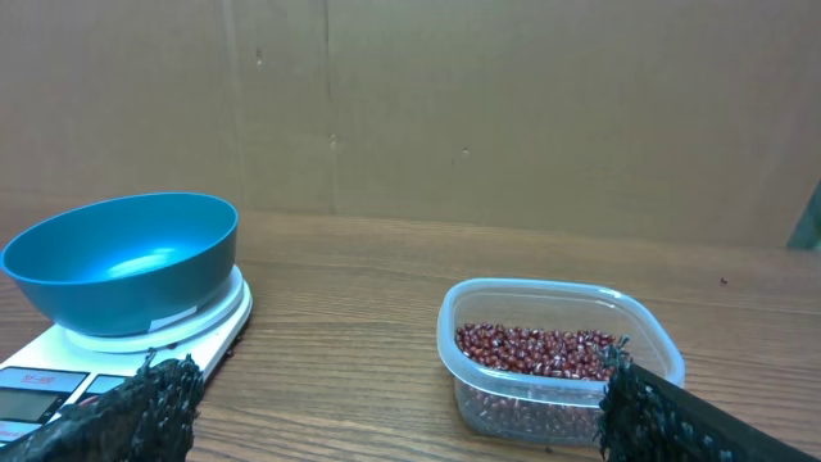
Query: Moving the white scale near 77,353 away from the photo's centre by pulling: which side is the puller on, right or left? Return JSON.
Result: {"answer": "left"}
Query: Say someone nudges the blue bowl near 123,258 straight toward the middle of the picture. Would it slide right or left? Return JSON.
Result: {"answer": "right"}
